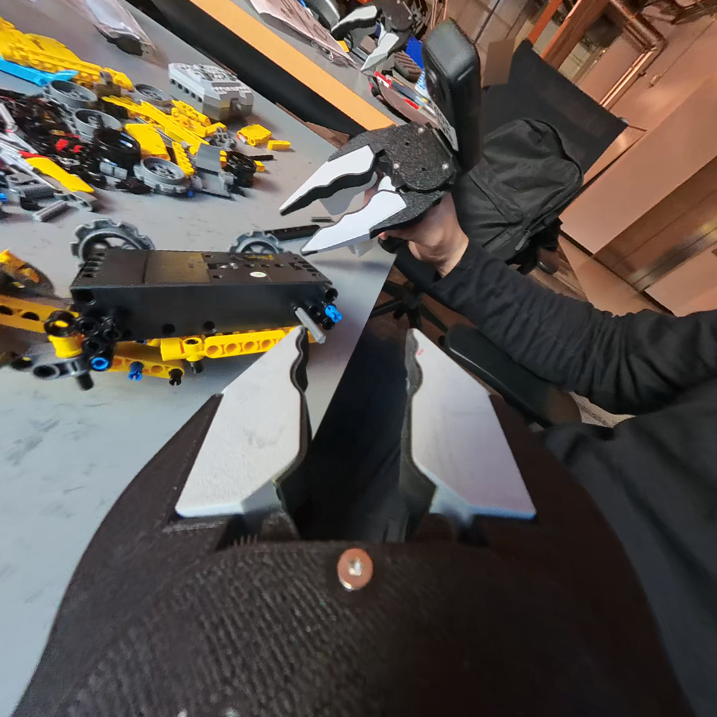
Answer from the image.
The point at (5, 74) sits 25.1 centimetres from the camera.
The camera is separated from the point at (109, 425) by 14.3 centimetres.
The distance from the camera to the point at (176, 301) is 12.7 centimetres.
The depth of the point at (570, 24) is 246.4 centimetres.
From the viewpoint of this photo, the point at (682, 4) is 394.5 centimetres away.
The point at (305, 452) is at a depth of 7.4 centimetres.
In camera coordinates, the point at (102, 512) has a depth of 12.5 centimetres.
